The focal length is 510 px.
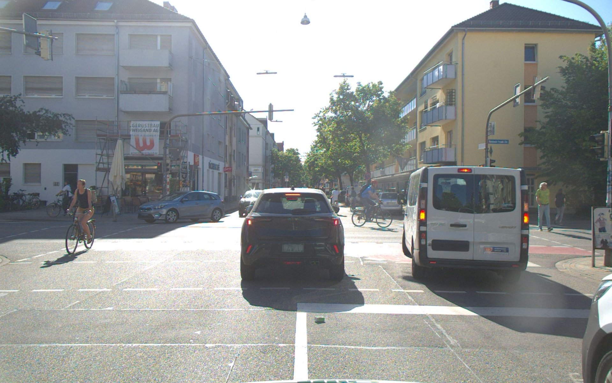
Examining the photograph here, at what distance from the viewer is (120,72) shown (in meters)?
35.0

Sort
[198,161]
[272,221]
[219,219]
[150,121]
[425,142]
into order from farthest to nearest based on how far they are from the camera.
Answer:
[425,142], [198,161], [150,121], [219,219], [272,221]

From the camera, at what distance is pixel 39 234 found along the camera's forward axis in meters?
17.1

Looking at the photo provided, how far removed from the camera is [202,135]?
130ft

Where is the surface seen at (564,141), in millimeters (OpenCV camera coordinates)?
(15828, -2789, 32170)

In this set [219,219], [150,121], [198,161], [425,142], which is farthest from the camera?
[425,142]

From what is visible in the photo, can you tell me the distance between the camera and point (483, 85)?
1401 inches

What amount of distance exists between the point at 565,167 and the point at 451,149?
7.94 m

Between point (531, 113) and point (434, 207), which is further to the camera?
point (531, 113)

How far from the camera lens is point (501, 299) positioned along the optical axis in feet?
24.9

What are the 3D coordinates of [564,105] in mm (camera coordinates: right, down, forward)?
(15336, -4775, 31154)

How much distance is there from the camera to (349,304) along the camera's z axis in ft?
22.8

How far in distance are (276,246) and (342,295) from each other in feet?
4.14

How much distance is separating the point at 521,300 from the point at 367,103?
138ft

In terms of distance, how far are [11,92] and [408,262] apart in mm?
33715

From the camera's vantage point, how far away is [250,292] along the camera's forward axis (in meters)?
7.89

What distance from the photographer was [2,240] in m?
15.6

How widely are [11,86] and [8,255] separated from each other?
90.1 ft

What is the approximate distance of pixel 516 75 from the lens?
35585mm

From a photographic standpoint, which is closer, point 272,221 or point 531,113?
point 272,221

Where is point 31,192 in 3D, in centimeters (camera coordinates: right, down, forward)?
(-1896, 26, 3490)

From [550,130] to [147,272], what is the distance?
26.4 metres

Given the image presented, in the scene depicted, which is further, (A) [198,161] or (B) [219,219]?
(A) [198,161]
